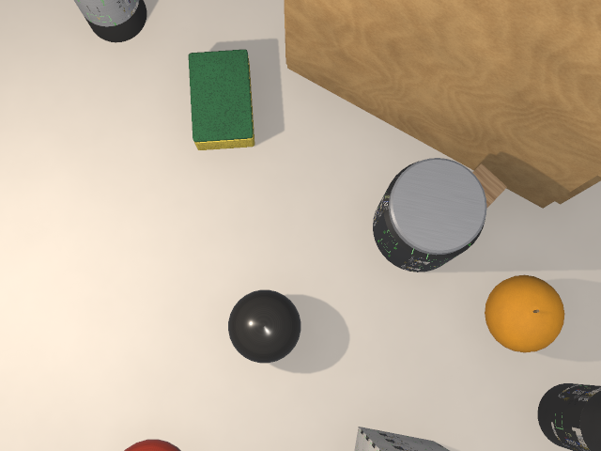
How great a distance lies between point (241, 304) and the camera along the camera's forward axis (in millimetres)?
722

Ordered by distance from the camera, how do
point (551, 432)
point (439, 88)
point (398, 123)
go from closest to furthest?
point (439, 88) → point (551, 432) → point (398, 123)

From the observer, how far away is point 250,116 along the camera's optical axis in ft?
2.515

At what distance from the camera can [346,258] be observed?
0.783 metres

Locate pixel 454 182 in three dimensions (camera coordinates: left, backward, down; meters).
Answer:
(-0.127, -0.669, -0.035)

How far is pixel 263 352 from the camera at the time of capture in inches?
28.03

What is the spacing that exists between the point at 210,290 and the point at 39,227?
178 mm

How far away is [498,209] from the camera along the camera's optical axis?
792mm

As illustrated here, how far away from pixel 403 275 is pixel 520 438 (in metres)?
0.186

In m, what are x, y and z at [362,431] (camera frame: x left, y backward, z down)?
(-0.054, -0.714, 0.182)

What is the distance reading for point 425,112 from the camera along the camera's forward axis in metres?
0.722

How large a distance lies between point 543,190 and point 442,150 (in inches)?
4.14

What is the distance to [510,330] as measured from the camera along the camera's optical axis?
71.6 centimetres

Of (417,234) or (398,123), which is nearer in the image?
(417,234)

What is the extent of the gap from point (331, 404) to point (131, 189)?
0.932 feet

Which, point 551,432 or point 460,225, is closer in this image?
point 460,225

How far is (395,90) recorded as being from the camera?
713 millimetres
